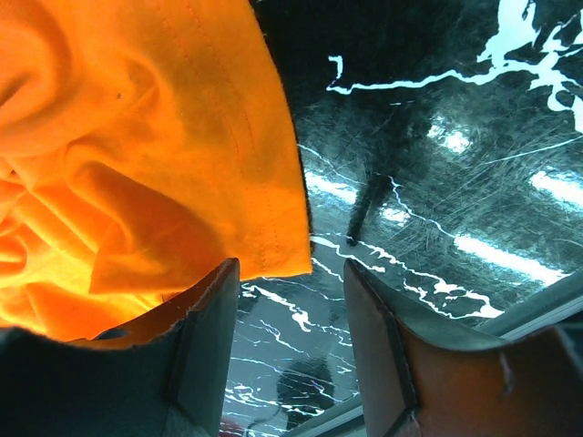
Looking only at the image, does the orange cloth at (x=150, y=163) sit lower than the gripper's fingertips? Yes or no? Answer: no
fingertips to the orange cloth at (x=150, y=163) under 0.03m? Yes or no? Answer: no
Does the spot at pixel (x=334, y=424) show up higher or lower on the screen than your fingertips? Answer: lower
